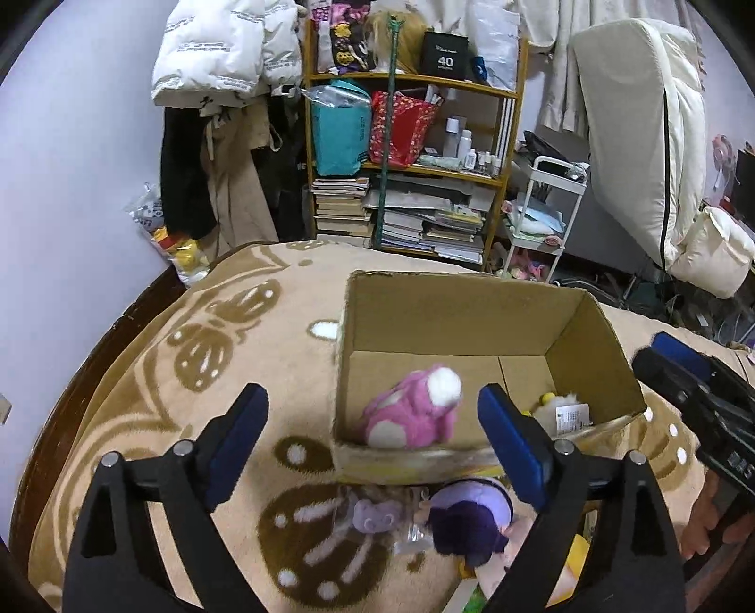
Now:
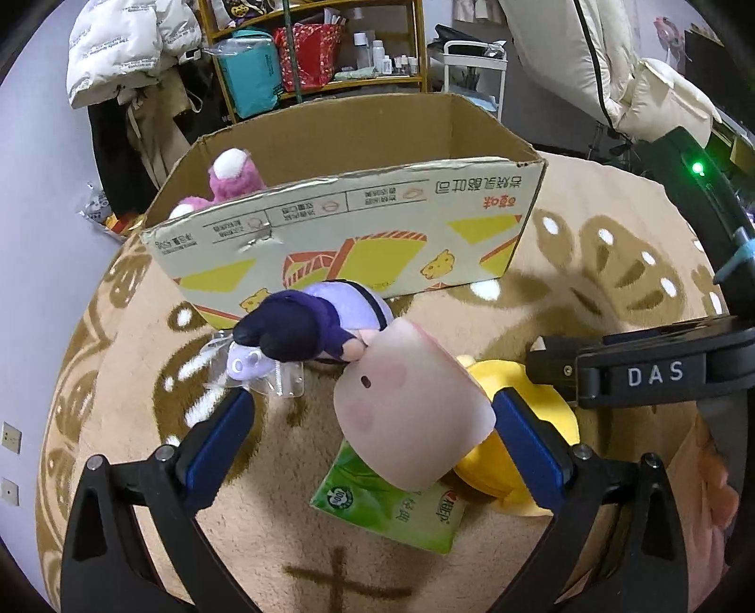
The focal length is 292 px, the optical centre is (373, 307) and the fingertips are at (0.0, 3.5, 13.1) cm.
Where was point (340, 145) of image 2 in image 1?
[482, 319]
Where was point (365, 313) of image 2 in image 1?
[507, 515]
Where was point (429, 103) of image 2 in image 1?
[564, 298]
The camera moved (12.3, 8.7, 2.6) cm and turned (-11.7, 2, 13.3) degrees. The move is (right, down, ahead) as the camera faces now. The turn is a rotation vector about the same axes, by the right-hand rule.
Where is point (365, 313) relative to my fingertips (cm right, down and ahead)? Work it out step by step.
Same point in image 1: (507, 515)
Lens distortion: too large to triangulate
Estimated depth: about 15.8 cm
Right of the camera = (x - centre x) * depth / focal length = (365 - 373) * 15.8 / 292 = -0.4 cm
Down from the camera = (y - centre y) * depth / focal length = (313 - 307) * 15.8 / 292 = 0.3 cm
From the fingertips = (right, down, depth) - fingertips = (-0.4, 0.3, 15.8) - (0.0, 3.5, 13.1) = (-0.4, -3.2, 2.7) cm
If I closed now, would that point be between the fingertips? no
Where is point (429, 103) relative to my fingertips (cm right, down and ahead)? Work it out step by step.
Same point in image 1: (564, 298)
Lens distortion: too large to triangulate
Estimated depth: about 22.1 cm
Right of the camera: about 5.3 cm
Down from the camera: about -19.1 cm
From the fingertips = (right, down, depth) - fingertips = (5.3, -19.1, 22.1) - (0.0, 3.5, 13.1) = (5.3, -22.6, 9.0) cm
If I closed now, would that point be between the fingertips? no
